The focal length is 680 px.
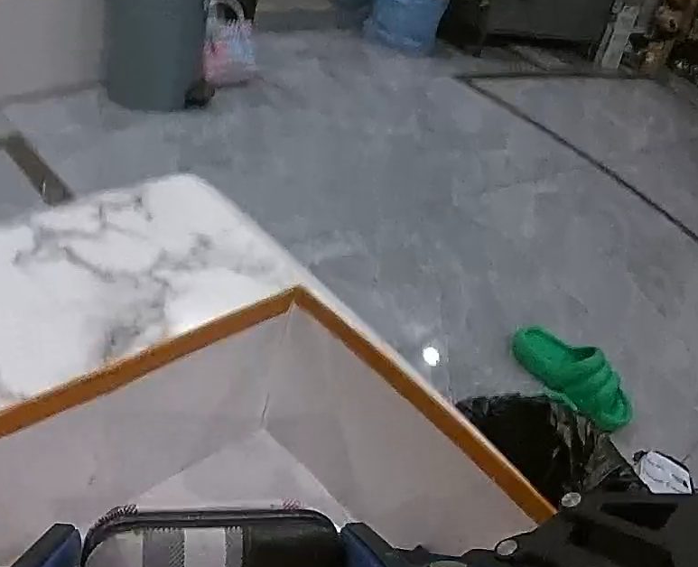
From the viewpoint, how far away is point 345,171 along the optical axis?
1591 millimetres

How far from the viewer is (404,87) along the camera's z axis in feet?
7.082

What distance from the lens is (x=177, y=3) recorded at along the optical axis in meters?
1.481

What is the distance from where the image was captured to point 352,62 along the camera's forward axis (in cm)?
223.2

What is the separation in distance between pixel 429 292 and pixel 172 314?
863 millimetres

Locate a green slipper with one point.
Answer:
[570,376]

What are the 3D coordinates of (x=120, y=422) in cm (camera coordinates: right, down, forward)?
(-10.6, 6.4, 29.8)

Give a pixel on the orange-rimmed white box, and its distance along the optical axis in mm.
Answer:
(123, 376), 280 mm

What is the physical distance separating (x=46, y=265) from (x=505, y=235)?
4.011 ft

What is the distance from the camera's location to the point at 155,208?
58.1 centimetres

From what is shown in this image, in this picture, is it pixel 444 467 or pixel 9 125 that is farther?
pixel 9 125

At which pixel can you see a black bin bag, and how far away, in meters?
(543, 440), 0.732 meters

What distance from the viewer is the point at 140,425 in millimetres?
310

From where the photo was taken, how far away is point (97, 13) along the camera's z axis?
1572mm

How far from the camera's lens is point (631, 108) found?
9.305 ft

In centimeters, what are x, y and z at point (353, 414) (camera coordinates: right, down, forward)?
(0.3, 6.8, 35.0)

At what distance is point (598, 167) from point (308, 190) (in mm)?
1103

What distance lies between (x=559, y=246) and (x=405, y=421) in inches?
53.40

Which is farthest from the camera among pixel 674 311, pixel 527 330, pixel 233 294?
pixel 674 311

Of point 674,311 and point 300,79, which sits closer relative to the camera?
point 674,311
